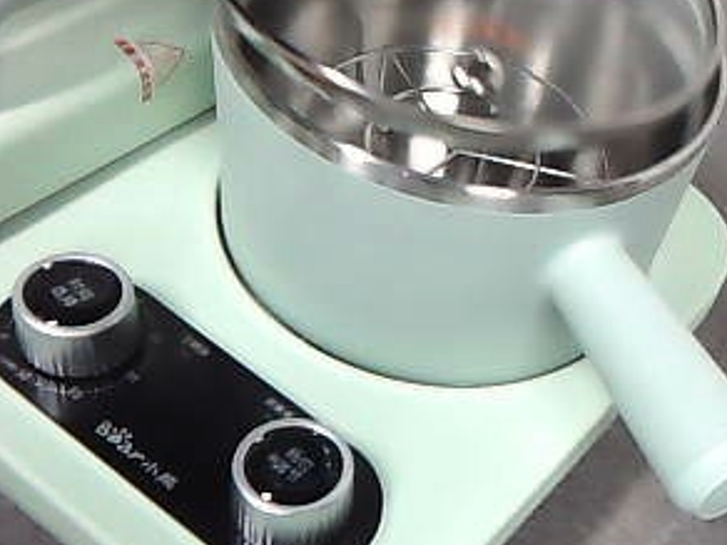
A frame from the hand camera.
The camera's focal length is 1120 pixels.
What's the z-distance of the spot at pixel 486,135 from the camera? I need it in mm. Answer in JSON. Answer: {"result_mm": 296}
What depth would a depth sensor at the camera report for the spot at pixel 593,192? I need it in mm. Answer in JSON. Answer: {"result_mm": 305}
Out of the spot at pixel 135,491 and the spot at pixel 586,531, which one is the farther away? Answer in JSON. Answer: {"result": "spot at pixel 586,531"}
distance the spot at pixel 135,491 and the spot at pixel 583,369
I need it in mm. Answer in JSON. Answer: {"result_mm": 146}
